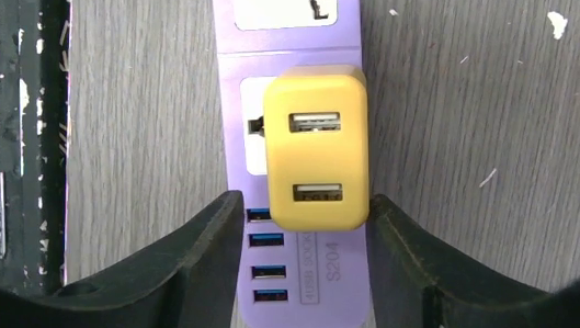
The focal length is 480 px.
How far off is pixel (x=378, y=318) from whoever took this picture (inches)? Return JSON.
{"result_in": 4.8}
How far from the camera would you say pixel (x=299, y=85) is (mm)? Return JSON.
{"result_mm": 114}
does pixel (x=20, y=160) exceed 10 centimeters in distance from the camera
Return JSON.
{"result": true}
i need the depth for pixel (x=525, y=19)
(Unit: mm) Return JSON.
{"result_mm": 175}
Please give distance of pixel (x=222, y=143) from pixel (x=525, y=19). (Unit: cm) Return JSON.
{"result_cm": 12.9}
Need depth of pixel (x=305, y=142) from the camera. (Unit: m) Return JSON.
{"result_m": 0.116}
